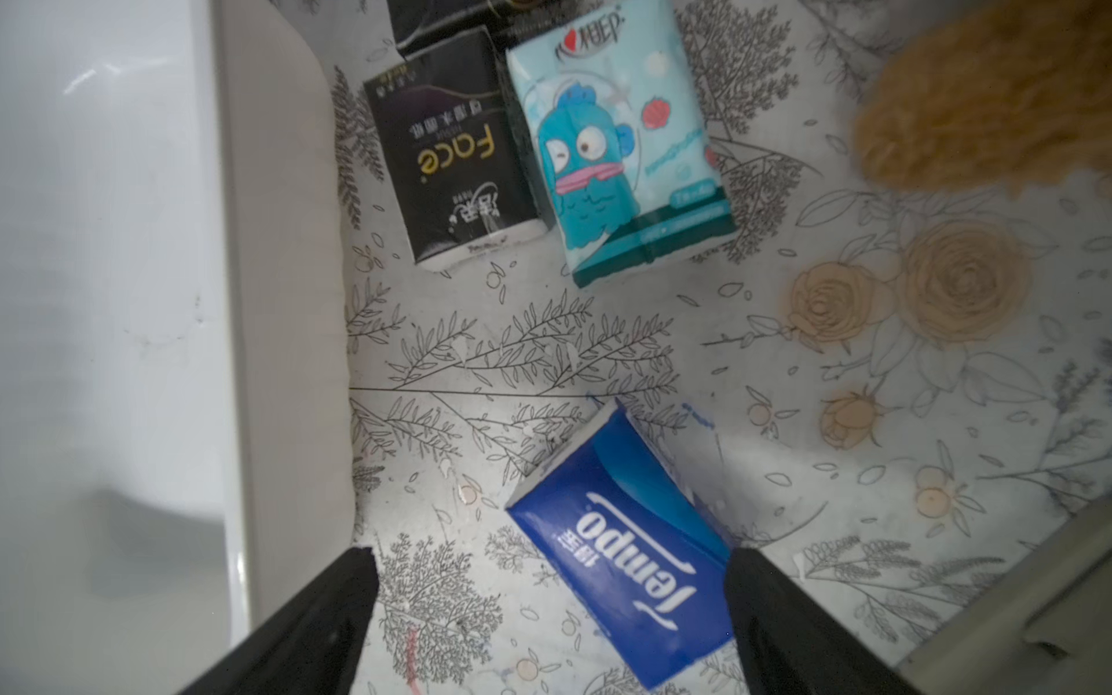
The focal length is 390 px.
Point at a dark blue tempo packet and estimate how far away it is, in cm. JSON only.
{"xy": [600, 508], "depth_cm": 12.7}
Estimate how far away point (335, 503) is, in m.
0.151
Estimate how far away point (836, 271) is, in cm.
13.6
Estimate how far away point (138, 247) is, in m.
0.175
